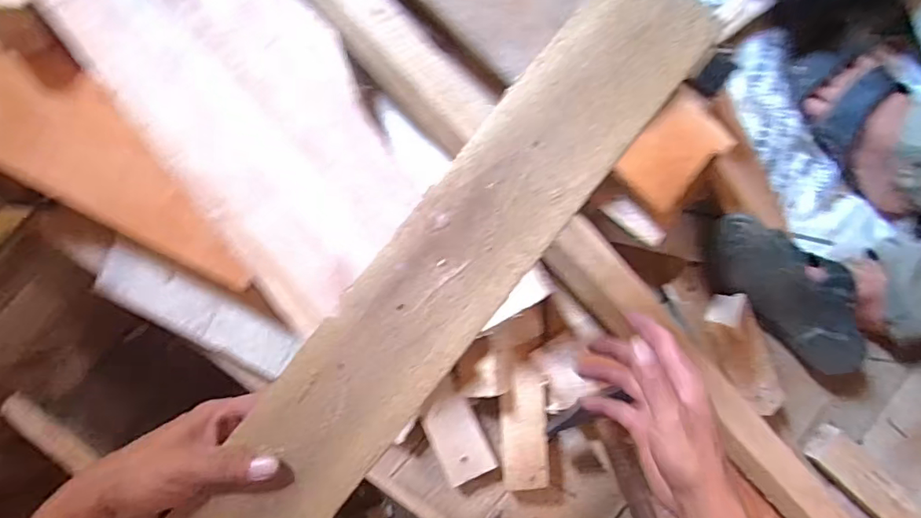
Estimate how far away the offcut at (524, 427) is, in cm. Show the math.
Endpoints: (520, 364), (526, 491)
True size ~ 16.0 cm
Size in pixels = sqrt((526 - 520)**2 + (491 - 364)**2) = 127 px
Focal length ~ 520 px
Distance = focal length * true size / size in pixels = 520 * 16.0 / 127 = 65.5 cm
